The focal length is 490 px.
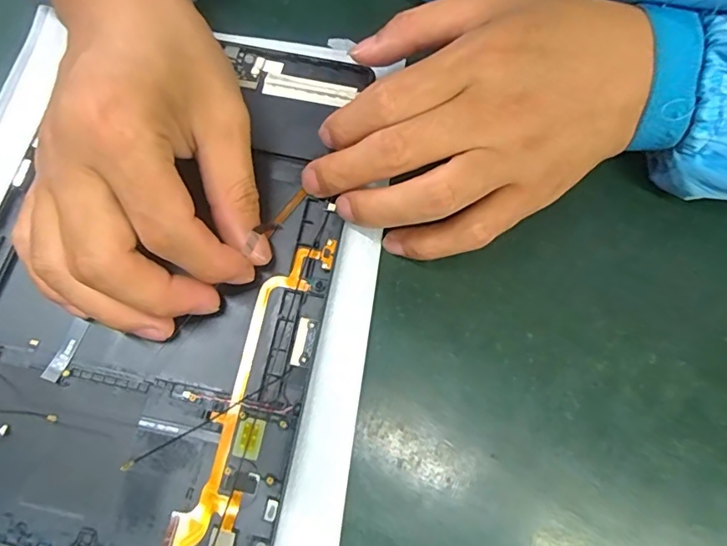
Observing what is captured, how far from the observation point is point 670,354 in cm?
22.2

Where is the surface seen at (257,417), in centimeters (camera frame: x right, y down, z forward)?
(-4.3, 5.8, 20.7)

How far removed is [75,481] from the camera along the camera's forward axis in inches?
7.72

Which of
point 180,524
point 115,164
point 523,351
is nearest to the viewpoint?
point 115,164

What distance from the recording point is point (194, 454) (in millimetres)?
202

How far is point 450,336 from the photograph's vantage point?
0.725 feet

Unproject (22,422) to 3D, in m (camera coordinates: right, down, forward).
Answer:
(-0.136, 0.059, 0.199)

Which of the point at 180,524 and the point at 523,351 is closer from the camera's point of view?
the point at 180,524

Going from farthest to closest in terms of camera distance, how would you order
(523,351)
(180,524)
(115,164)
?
1. (523,351)
2. (180,524)
3. (115,164)

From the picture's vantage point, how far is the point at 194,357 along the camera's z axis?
0.695ft

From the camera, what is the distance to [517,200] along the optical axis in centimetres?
20.4

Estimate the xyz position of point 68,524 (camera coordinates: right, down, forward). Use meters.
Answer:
(-0.111, 0.093, 0.192)

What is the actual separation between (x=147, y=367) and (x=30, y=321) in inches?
2.18

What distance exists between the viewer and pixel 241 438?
20.3 centimetres

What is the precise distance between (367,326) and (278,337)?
0.039m

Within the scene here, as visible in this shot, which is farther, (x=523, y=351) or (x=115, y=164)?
(x=523, y=351)

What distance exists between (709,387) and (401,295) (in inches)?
5.27

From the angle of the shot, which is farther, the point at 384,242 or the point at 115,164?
the point at 384,242

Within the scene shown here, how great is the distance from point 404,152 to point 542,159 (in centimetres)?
5.7

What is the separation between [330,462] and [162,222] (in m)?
0.112

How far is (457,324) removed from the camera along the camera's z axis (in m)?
0.222

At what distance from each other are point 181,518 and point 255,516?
0.092 ft

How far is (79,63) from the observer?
0.171 metres
